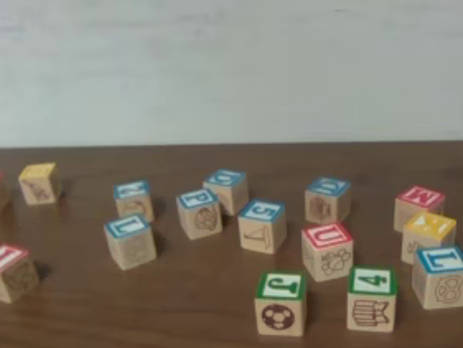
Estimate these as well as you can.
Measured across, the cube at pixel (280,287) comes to 3.1 cm.
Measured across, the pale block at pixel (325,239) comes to 3.7 cm.
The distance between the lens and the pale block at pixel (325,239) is 38.9 cm.
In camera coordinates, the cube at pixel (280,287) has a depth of 34.7 cm.
